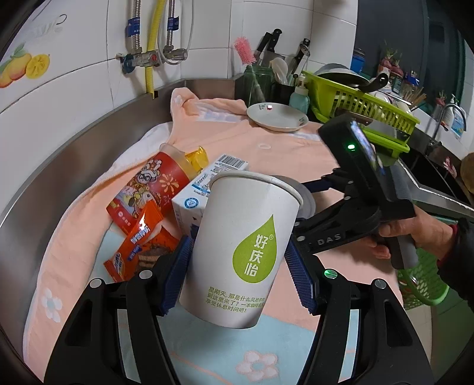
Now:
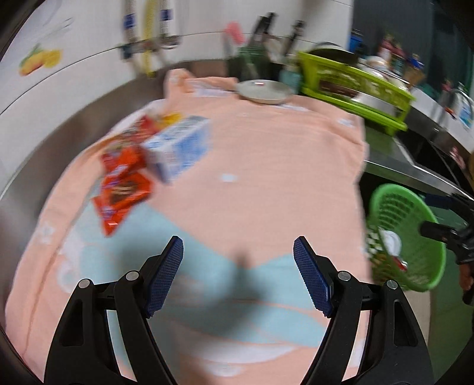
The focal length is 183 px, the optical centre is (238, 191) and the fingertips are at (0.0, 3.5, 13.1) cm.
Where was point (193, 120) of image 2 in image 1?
[231, 163]
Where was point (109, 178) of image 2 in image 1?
[129, 244]
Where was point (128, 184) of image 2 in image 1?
[155, 252]
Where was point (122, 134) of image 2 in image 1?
[134, 178]
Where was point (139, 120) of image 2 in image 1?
[154, 160]
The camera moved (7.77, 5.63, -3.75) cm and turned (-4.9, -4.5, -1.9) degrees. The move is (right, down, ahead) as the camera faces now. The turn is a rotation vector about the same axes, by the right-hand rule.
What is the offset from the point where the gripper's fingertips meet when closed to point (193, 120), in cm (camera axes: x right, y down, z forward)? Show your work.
Match in image 1: (231, 163)
Lens distortion: small
Corrected for the turn = (231, 163) rotated by (4.9, 4.5, 1.9) degrees = (247, 147)
Parallax in x = 247 - 193 = 54 px
Pixels from centre = 247 - 238 = 9 px
Depth = (focal length · move right - pixels from centre · move ahead) / parallax = (183 · 7.77 - 9 · (-3.75)) / 54 = (1421.91 - (-33.75)) / 54 = 1455.66 / 54 = 27.0 cm
Right of the camera ≈ -7.0 cm
Down from the camera ≈ -11.3 cm
Offset = (right, down, depth) - fingertips = (-7.0, -11.3, 27.0) - (0.0, 3.5, 13.1) = (-7.0, -14.8, 13.9) cm
Between the fingers? no
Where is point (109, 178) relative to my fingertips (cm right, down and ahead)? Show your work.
Match in image 1: (129, 244)
Lens distortion: too large to triangulate
Estimated depth ≈ 21.0 cm
Right of the camera ≈ -18.1 cm
Down from the camera ≈ -1.8 cm
Offset = (right, down, depth) - fingertips = (-18.1, -1.8, 21.0) - (0.0, 3.5, 13.1) = (-18.1, -5.3, 7.9) cm
Between the fingers? no
